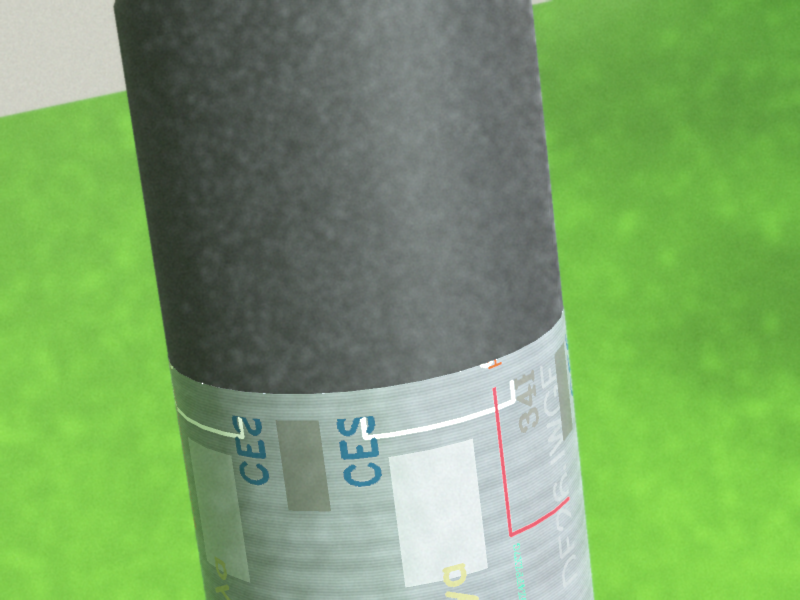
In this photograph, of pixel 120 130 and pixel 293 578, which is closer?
pixel 293 578

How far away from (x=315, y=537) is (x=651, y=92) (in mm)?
3931

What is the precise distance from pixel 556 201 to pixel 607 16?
1.663 meters

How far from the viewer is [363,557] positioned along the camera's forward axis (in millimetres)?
465

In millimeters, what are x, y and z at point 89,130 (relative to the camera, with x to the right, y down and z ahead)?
(-643, -351, 4639)

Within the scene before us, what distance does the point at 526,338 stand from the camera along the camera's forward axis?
469 millimetres

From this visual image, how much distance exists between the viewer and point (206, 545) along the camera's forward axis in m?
0.490

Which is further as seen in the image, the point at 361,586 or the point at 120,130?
the point at 120,130

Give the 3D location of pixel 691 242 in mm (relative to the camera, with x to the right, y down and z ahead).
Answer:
(430, -85, 3302)

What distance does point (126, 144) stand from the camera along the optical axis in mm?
4459

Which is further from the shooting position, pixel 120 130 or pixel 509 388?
pixel 120 130

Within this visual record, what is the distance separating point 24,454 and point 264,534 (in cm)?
232.9

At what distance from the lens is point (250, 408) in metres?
0.462

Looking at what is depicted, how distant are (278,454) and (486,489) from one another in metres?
0.044

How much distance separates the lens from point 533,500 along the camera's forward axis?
0.476 m

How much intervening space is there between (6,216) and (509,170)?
3.603 metres

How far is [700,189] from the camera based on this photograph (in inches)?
141.28

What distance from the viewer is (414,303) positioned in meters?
0.451

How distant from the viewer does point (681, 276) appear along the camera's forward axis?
3.143 m

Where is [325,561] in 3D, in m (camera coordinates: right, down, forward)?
(-0.016, 0.054, 0.467)
